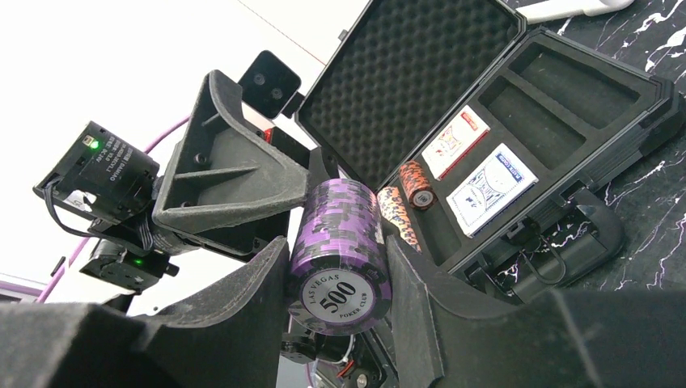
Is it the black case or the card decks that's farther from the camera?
the card decks
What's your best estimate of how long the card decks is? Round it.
0.09 m
